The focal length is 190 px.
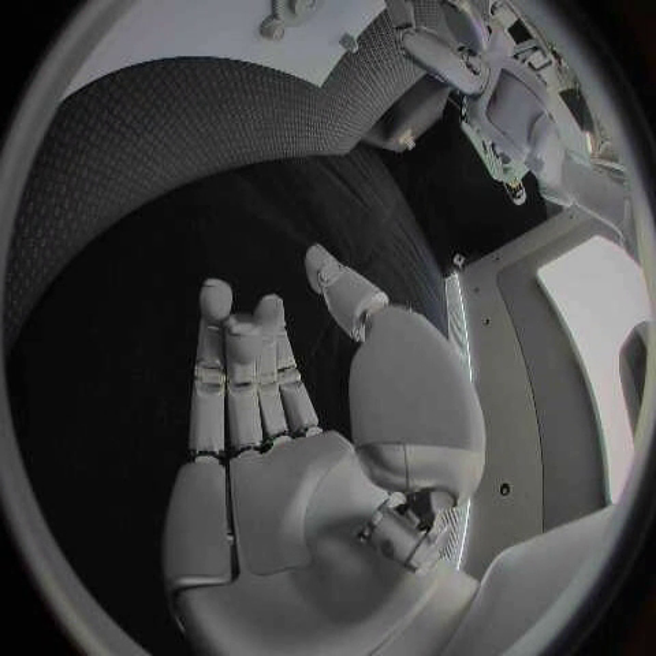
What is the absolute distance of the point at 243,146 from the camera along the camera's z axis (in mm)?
227

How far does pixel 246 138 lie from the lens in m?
0.216

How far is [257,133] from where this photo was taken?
0.224 m

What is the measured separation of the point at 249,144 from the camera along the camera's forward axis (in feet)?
0.759

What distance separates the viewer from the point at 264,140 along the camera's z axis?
0.818 ft

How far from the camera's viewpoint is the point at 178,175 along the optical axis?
0.547 feet

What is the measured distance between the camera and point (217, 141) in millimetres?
178
